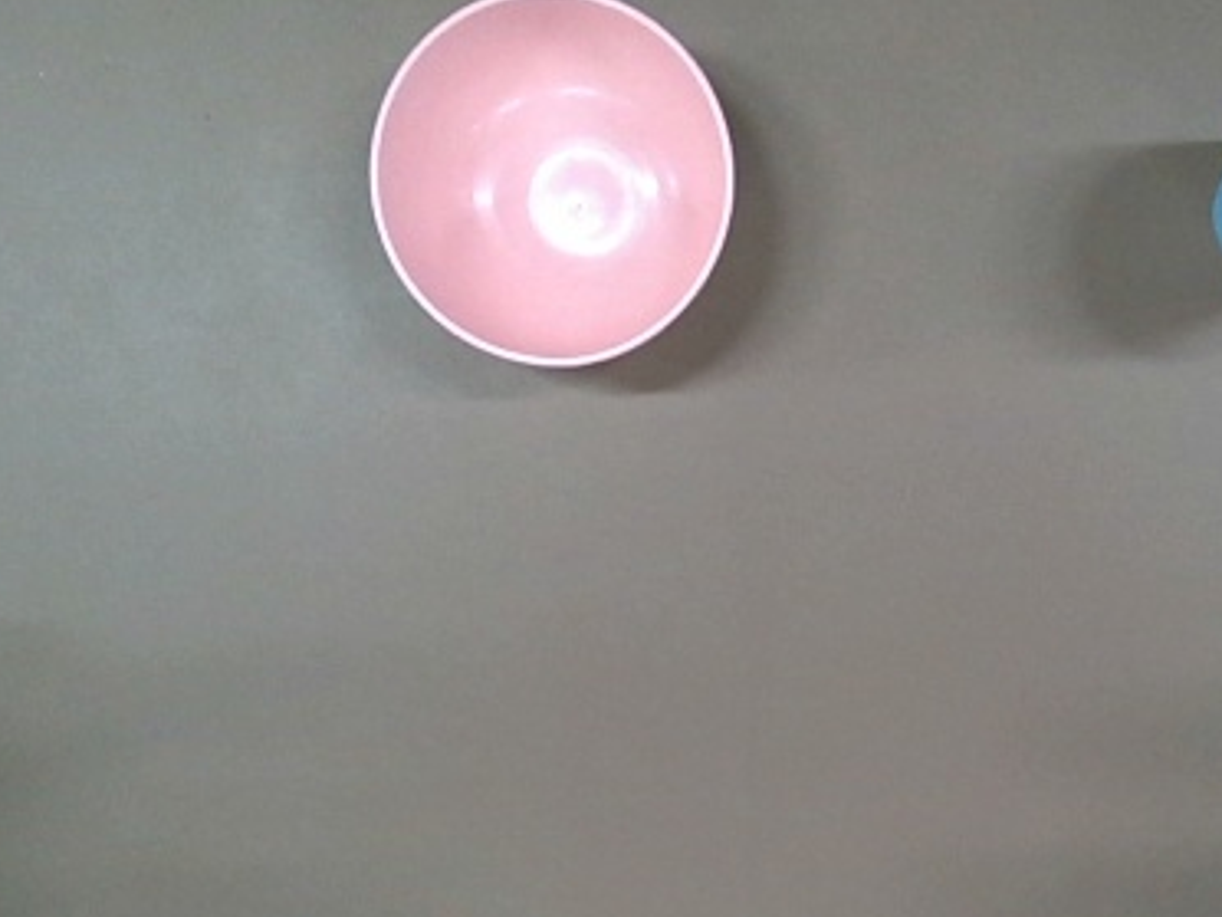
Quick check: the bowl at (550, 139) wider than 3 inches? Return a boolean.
True
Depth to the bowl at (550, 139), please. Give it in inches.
19.8 inches.
